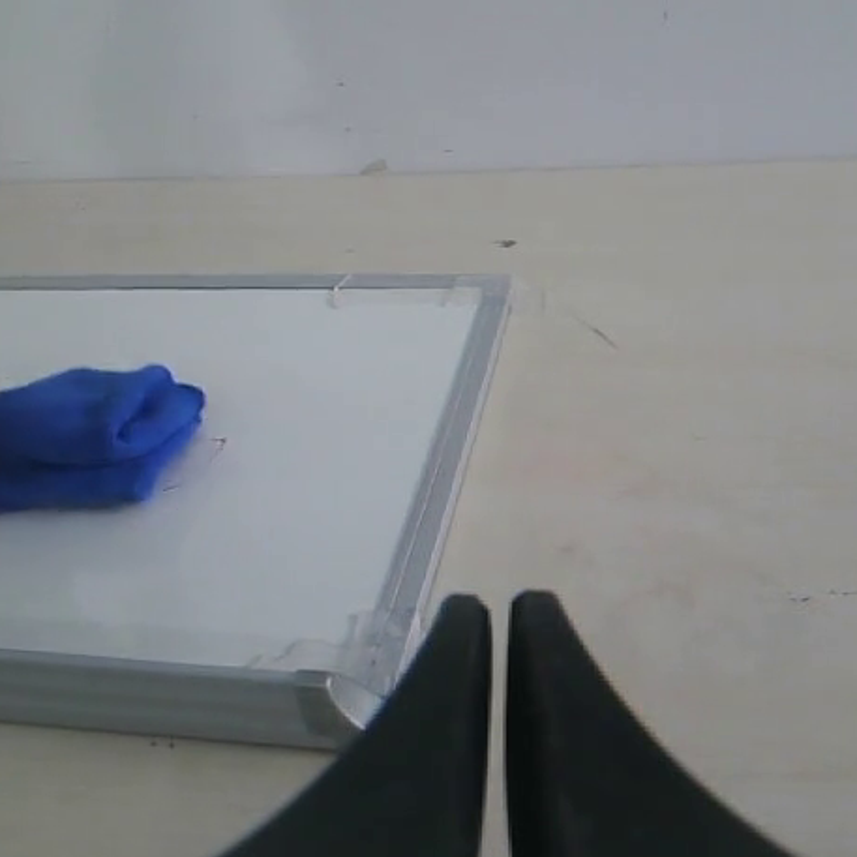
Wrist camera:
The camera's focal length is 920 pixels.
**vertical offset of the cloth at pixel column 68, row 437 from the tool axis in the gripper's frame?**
Shift 6.7 centimetres down.

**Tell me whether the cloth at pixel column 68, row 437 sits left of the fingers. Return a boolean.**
True

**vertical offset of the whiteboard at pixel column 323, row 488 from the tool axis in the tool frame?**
Move the gripper 9.1 centimetres down.

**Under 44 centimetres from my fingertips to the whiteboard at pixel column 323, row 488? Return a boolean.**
True

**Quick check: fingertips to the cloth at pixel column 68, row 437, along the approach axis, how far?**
Looks like 24.5 centimetres.

